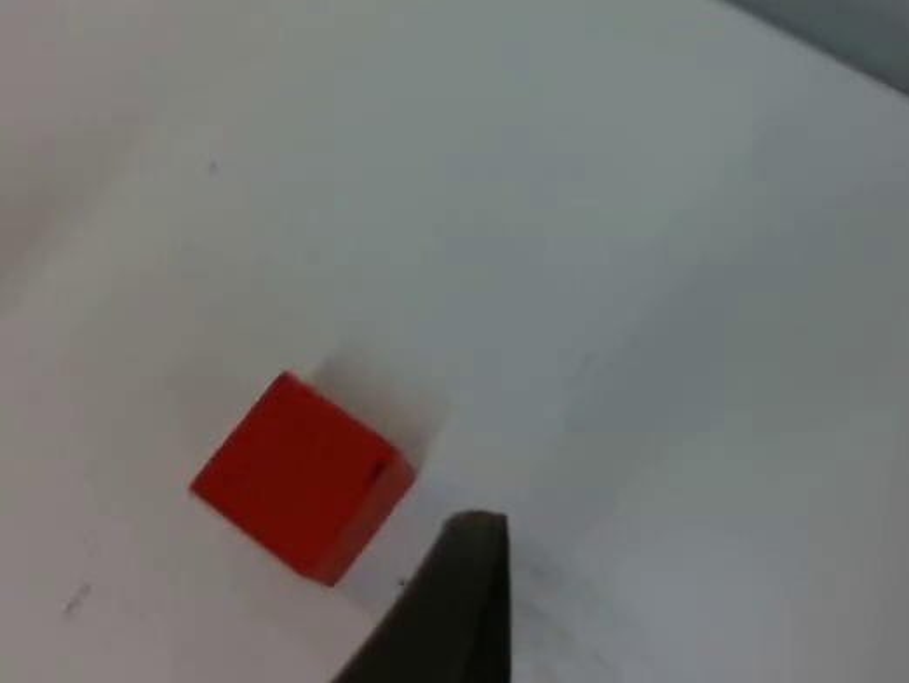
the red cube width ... 2.3 inches.
